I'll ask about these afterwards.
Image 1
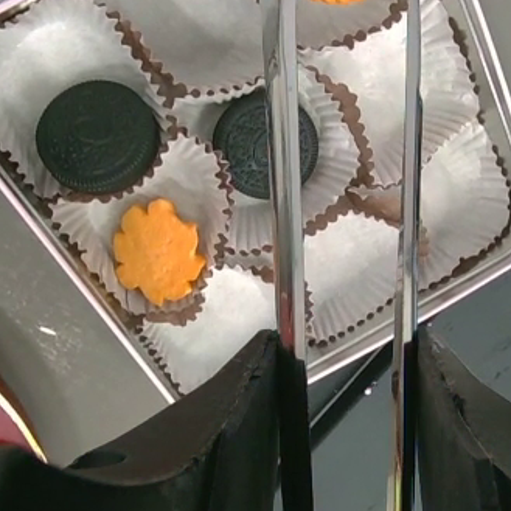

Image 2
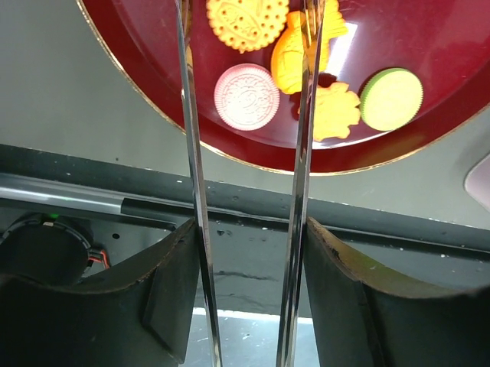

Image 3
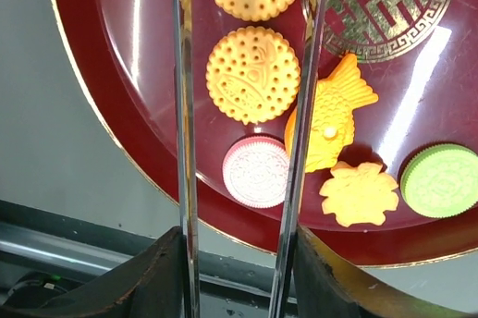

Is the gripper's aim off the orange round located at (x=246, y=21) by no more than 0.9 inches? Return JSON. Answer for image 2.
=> {"answer": false}
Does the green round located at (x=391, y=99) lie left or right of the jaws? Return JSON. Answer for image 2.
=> {"answer": "right"}
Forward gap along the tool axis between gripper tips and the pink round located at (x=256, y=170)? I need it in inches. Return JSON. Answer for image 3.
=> {"answer_in": 2.5}
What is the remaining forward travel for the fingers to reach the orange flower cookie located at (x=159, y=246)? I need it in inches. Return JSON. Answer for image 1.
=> {"answer_in": 3.6}
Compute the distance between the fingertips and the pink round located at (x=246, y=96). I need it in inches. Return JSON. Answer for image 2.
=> {"answer_in": 3.7}
